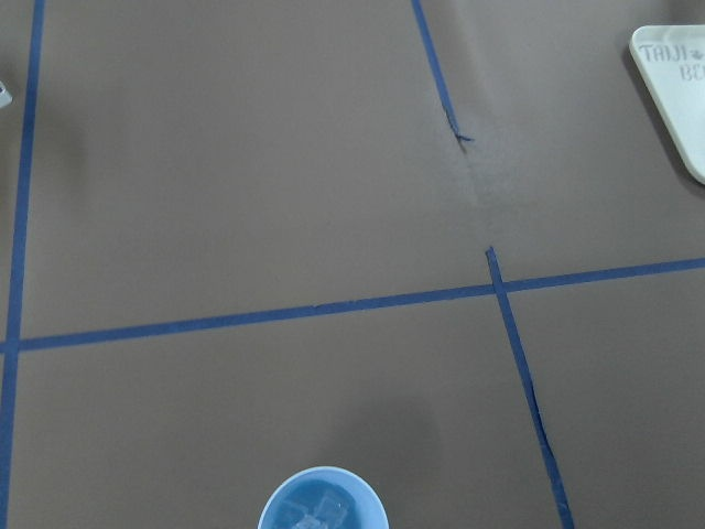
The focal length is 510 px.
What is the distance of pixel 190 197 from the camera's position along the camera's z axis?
1.483 ft

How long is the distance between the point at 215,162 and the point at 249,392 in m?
0.21

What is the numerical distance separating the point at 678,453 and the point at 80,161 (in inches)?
22.31

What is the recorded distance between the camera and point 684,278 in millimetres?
487

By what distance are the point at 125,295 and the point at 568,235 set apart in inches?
15.72

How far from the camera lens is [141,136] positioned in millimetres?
469

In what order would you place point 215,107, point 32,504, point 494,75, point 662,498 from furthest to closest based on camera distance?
1. point 494,75
2. point 215,107
3. point 662,498
4. point 32,504

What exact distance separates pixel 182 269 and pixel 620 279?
15.52 inches

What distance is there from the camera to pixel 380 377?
413 millimetres

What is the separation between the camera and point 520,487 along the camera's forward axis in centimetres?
39.5

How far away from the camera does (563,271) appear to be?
18.55 inches

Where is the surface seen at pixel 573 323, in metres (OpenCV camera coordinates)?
(0.195, 0.049, 0.453)

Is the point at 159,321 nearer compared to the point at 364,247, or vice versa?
the point at 159,321

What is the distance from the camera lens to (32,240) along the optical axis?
16.53 inches

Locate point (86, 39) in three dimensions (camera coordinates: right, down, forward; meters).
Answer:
(-0.263, -0.225, 0.503)

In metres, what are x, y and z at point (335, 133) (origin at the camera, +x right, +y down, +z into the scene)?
(-0.017, -0.130, 0.497)

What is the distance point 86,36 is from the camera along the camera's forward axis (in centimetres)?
50.4

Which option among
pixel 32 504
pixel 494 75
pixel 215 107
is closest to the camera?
pixel 32 504

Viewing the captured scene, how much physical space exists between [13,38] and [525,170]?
51.7 cm

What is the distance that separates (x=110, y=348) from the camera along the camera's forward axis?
1.297ft

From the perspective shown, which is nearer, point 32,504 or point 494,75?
point 32,504

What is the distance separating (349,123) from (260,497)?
13.42 inches

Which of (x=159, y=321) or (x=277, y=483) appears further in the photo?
(x=159, y=321)
